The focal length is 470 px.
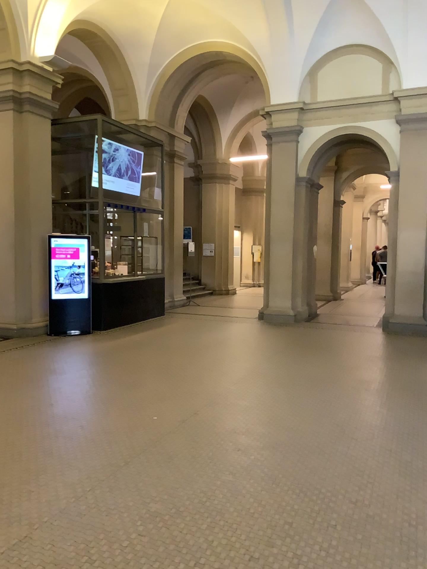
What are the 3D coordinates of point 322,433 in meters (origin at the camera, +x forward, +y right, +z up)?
(4.01, 0.93, -1.32)

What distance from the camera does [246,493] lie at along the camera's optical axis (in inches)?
120

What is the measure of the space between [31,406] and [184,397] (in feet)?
4.88

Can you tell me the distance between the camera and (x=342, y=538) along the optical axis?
2.60 metres

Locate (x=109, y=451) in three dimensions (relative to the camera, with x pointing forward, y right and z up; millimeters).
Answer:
(3625, -794, -1327)

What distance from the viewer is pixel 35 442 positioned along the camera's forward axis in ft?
12.3

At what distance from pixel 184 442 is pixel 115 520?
3.71 feet

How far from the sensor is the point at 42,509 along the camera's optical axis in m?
2.82

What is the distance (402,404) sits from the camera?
4641 millimetres

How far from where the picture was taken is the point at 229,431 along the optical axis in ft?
13.3

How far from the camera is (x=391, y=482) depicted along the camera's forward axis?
10.6ft

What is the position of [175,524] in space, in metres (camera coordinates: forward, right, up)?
(2.71, -0.21, -1.41)

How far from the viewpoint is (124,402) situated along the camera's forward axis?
4707 mm

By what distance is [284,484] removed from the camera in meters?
3.17
